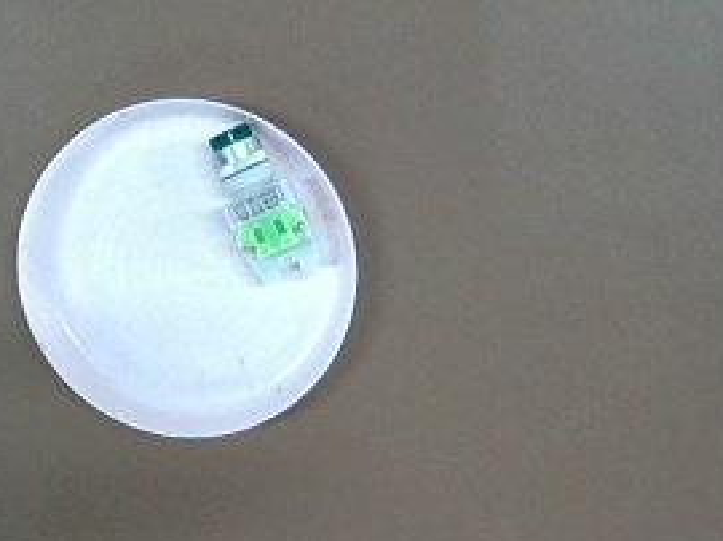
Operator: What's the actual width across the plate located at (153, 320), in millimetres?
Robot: 186 mm
